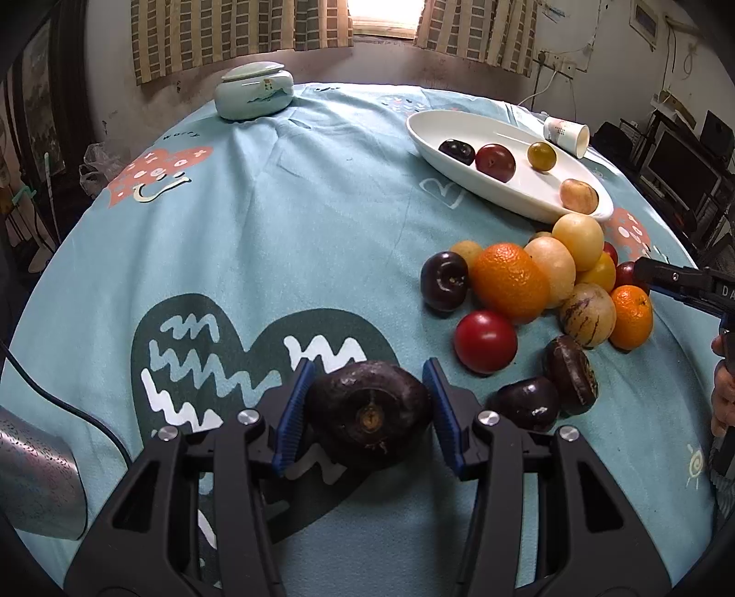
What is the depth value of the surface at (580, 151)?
It's 0.38 m away.

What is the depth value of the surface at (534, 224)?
It's 0.21 m away.

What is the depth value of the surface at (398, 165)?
It's 0.25 m away.

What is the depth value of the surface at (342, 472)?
It's 0.10 m away.

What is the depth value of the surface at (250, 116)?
It's 0.35 m away.

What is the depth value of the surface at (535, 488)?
It's 0.09 m away.

